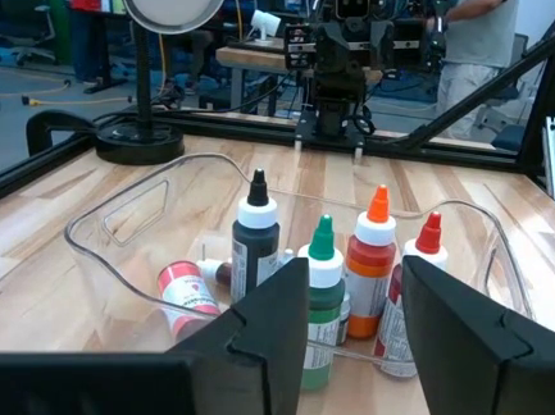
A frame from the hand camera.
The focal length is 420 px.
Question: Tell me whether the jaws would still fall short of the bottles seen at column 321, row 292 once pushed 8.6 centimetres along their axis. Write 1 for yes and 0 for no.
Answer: 1

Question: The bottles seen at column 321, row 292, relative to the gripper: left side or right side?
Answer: left

